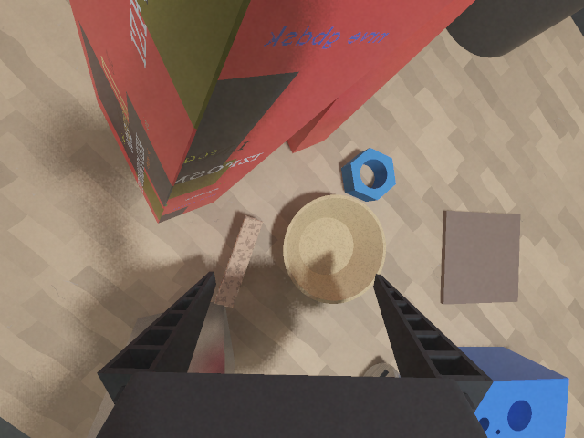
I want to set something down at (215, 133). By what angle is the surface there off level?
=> 90 degrees
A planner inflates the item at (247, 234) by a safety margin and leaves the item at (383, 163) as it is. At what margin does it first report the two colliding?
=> 8 cm
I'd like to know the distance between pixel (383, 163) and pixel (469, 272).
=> 15 cm
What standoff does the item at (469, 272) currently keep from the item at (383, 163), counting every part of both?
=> 7 cm
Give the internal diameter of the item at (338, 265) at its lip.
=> 8 cm
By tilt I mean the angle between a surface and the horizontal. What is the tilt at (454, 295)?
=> 0 degrees
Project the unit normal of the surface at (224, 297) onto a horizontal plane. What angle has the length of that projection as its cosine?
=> 90 degrees
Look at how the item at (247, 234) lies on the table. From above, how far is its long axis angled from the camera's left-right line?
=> 71 degrees
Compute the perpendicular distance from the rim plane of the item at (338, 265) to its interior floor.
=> 2 cm
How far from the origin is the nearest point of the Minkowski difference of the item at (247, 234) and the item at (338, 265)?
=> 2 cm
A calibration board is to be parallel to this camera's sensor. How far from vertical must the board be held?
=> 78 degrees
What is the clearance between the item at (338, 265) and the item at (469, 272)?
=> 8 cm
